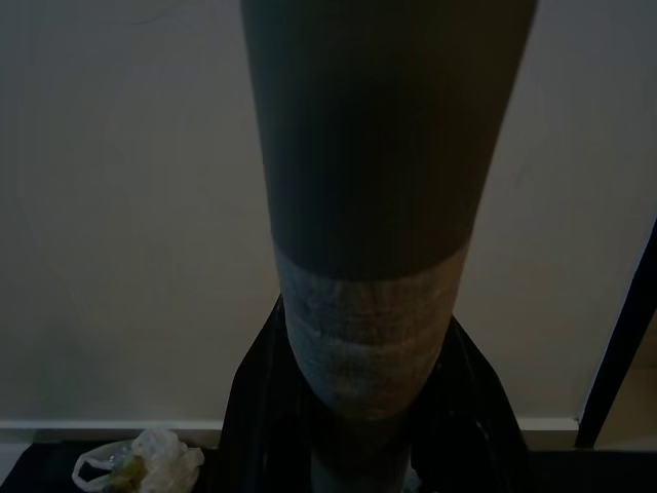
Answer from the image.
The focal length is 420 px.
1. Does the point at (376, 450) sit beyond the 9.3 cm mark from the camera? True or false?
false
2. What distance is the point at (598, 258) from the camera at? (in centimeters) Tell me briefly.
The point at (598, 258) lies at roughly 45.1 cm from the camera.
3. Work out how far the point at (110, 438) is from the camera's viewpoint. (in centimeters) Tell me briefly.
The depth of the point at (110, 438) is 80.9 cm.
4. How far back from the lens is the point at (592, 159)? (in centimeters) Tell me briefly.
In camera coordinates, the point at (592, 159) has a depth of 37.9 cm.
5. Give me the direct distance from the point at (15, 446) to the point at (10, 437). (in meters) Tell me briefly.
From the point at (15, 446) to the point at (10, 437) it is 0.022 m.
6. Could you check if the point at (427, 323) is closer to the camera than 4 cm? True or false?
false
